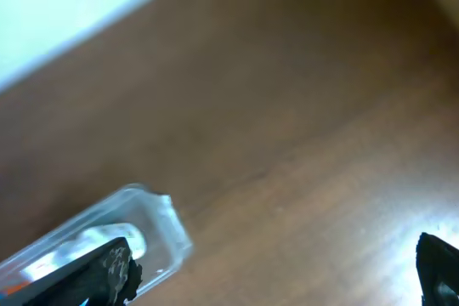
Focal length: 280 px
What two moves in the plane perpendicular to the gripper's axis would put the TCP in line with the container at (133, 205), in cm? left by 20.8, down by 18.6
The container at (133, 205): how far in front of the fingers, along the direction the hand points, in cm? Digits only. 28.7
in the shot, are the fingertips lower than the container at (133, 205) yes
